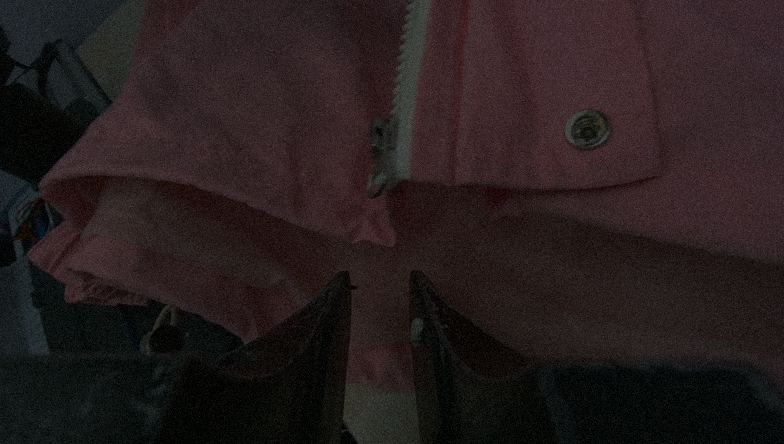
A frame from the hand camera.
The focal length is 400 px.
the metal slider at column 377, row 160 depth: 119 millimeters.
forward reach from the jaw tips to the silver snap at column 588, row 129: 8 millimeters.
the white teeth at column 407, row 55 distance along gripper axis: 35 millimeters.
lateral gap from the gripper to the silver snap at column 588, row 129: 57 millimeters to the right.
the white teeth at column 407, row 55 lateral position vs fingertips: 9 millimeters to the right.
